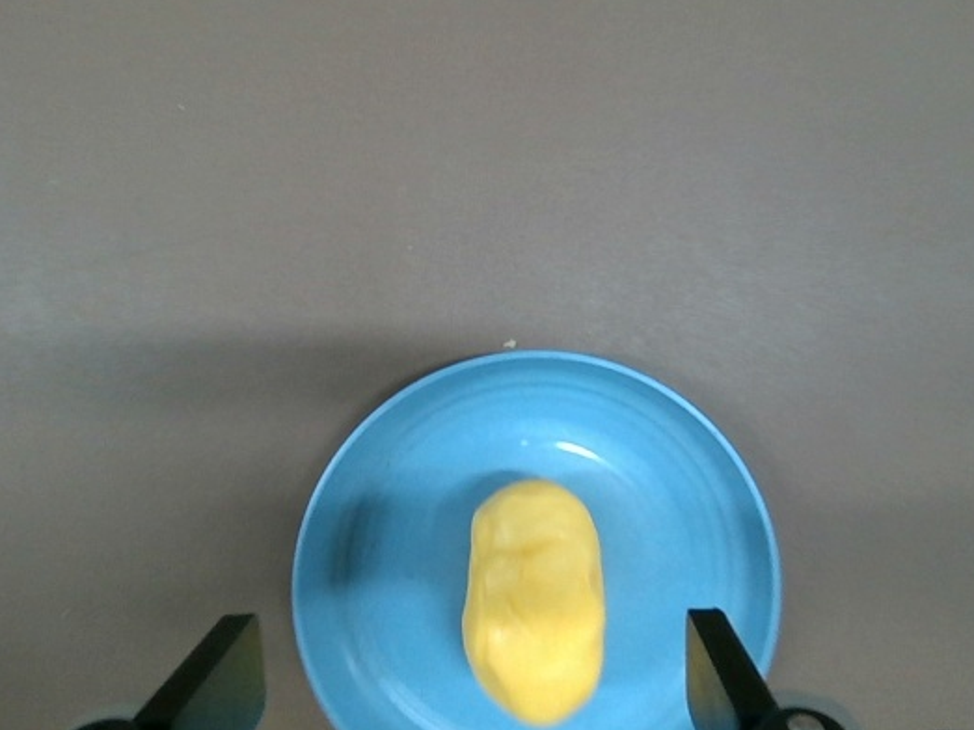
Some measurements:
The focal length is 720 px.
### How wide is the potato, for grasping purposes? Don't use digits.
Five centimetres

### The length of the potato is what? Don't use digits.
Nine centimetres

